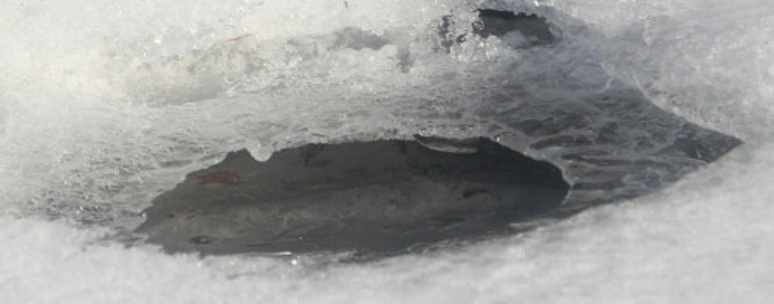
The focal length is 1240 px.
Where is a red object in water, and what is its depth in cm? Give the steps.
Pixel: (214, 177)
Edge pixels: (186, 177), (237, 177)
Apparent size = 237 − 186 = 51 px
True size ≈ 4.7 cm
Depth = focal length × true size ÷ apparent size = 1240 × 4.7 ÷ 51 = 114.3 cm
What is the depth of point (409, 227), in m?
1.078
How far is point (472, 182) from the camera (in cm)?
111.6
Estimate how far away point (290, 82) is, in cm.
118.4
